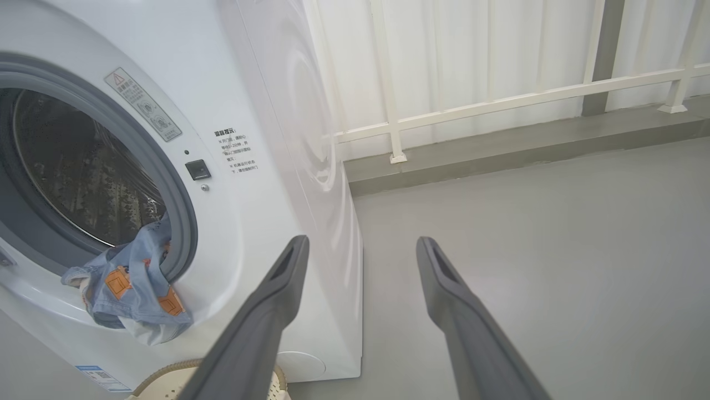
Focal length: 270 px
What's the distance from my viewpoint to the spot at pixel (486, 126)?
Depth: 1.270 meters.
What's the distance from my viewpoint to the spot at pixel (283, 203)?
Depth: 0.315 meters.
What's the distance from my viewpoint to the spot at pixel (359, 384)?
Depth: 0.533 meters.
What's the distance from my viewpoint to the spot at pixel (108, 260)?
Depth: 0.419 meters.
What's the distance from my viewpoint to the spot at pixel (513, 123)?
Depth: 1.260 meters.
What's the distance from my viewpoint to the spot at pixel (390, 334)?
Depth: 0.609 meters.
